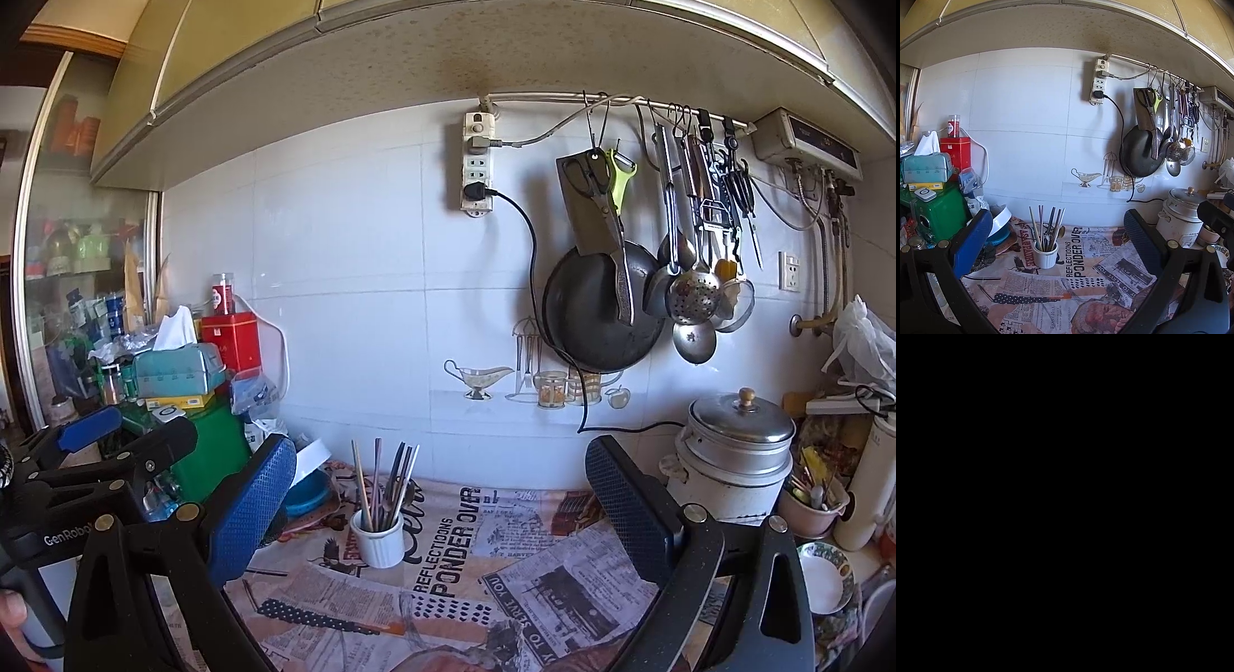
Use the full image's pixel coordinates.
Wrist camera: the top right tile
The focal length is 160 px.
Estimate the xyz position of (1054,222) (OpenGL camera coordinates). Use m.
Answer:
(-0.057, -0.260, -0.710)

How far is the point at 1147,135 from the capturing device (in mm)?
561

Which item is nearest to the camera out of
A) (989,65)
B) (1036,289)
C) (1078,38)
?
(1036,289)

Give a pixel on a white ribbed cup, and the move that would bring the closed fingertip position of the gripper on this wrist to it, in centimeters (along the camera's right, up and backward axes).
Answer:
[1046,256], offset (-6.0, -26.6, -33.8)

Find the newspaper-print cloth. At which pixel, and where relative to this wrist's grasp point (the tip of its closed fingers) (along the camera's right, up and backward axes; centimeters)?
[1058, 295], offset (-1.3, -37.5, -24.6)

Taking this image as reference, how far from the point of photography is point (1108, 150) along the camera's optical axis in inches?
25.77

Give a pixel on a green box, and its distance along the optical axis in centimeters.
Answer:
(940, 216), 38.4 centimeters

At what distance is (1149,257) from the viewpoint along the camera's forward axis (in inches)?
2.87

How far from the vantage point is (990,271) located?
1.389ft

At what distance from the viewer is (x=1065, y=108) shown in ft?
1.990

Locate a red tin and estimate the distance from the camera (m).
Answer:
[955, 151], 0.529 m

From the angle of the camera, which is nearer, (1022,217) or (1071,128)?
(1071,128)

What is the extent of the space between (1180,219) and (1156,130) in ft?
1.273

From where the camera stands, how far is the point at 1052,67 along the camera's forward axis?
56.1 cm

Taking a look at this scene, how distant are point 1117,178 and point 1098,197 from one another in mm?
120

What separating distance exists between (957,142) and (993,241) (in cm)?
42.1

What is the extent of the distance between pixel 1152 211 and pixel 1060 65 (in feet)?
2.757

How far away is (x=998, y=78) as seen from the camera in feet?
1.823

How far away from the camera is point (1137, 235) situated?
0.301 feet

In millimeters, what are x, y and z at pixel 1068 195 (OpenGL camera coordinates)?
(6, -127, -691)
